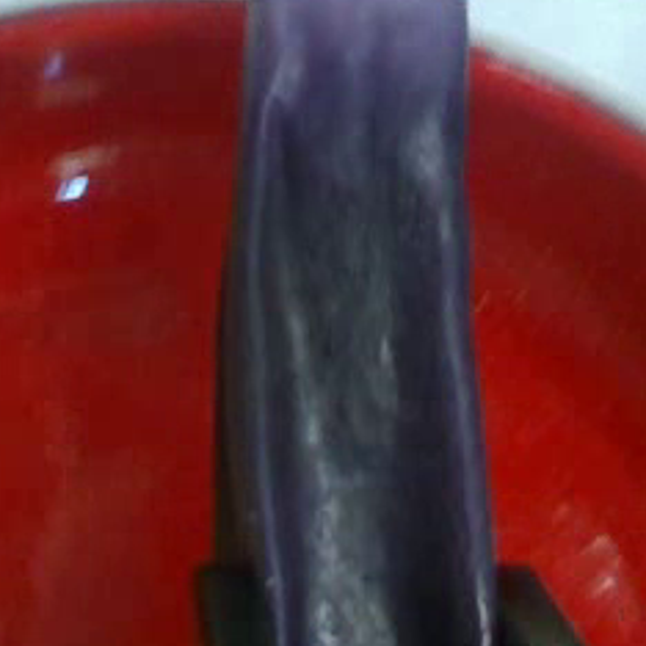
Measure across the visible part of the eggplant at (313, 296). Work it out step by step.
Actual size ≈ 2.6 cm
Opposite edges: (224, 300), (466, 291)
Size in pixels = sqrt((466 - 224)^2 + (300 - 291)^2) = 242 px
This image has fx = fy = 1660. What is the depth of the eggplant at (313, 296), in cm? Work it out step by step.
Depth = focal length * actual size / size in pixels = 1660 * 2.6 / 242 = 17.8 cm
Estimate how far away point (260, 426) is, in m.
0.174
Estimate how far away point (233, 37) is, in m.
0.279
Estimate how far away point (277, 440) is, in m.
0.173
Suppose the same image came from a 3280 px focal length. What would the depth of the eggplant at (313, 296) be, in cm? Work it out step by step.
Depth = focal length * actual size / size in pixels = 3280 * 2.6 / 242 = 35.2 cm
